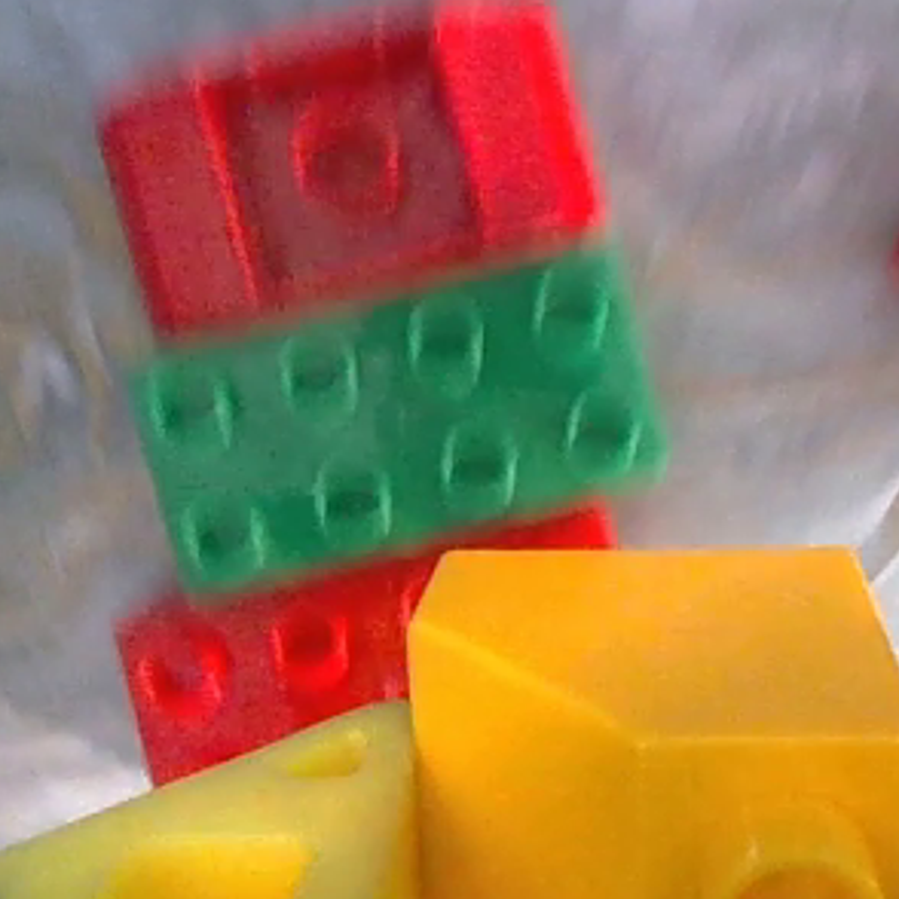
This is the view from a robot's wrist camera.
Measured along its longest side, the green brick at column 417, row 417 is about 6.2cm.
The range from the camera to the green brick at column 417, row 417 is 15.1cm.
Width-wise, the green brick at column 417, row 417 comes in at 3.0cm.
